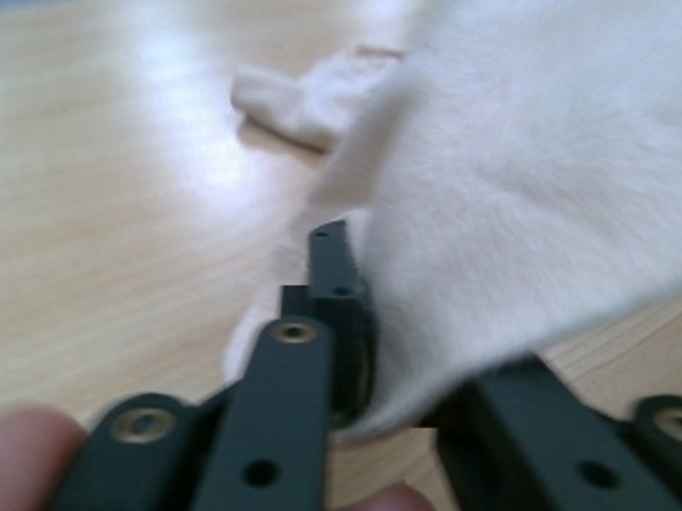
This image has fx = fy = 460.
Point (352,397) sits 8.5 centimetres from the camera.
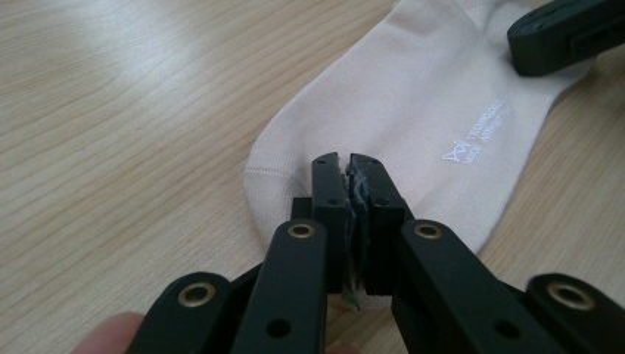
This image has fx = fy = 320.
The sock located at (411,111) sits 13.7 centimetres from the camera.
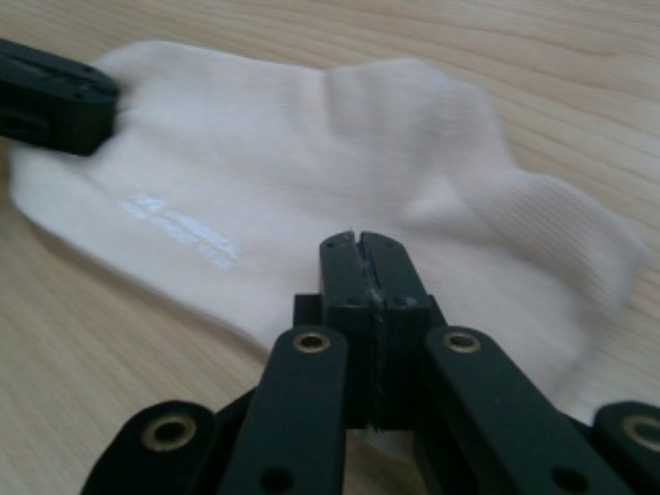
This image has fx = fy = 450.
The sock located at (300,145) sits 13.6 centimetres from the camera.
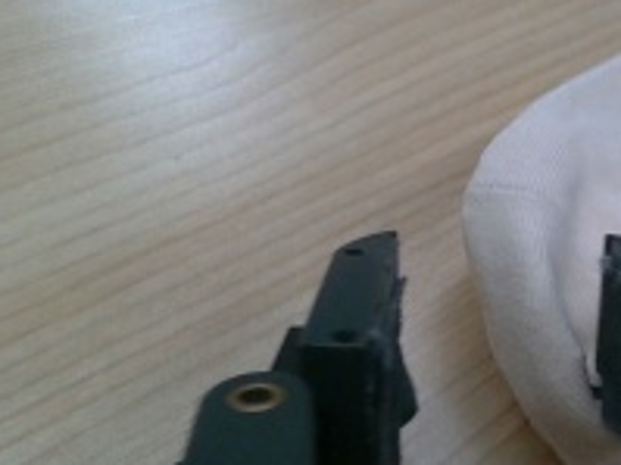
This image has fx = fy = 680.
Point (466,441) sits 11.6 centimetres from the camera.
